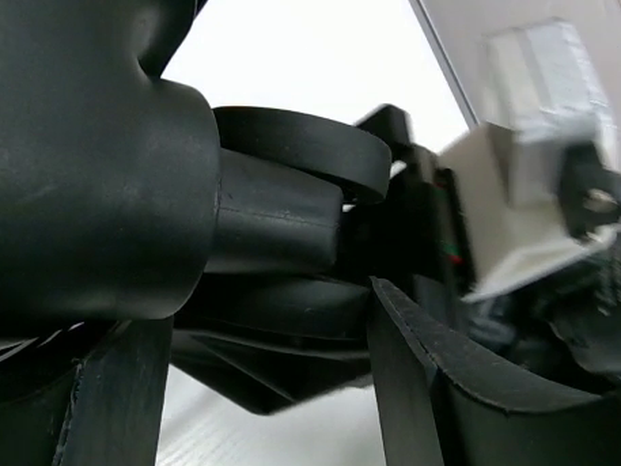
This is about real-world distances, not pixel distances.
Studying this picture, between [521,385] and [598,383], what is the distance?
0.17m

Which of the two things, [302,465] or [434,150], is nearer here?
[302,465]

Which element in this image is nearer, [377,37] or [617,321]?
[617,321]

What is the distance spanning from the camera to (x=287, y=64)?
429mm

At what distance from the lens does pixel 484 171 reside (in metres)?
0.18

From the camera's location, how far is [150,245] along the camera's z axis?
89 millimetres

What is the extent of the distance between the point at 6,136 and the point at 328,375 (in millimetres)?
150

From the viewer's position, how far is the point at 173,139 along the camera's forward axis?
0.09 metres

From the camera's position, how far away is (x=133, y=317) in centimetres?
9.9

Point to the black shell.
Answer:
[19,140]

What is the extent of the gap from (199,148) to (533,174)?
104mm

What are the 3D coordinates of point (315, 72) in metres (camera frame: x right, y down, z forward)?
(0.004, -0.137, 0.449)

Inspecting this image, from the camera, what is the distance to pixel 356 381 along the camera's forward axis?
19.1 centimetres

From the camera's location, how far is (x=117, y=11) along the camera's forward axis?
0.284 feet

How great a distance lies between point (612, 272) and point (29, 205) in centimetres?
19.8

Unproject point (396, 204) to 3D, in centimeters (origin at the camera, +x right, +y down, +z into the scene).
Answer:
(3.2, -1.1, 20.3)

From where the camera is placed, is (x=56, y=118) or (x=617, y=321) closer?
(x=56, y=118)

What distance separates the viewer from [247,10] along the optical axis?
413 millimetres
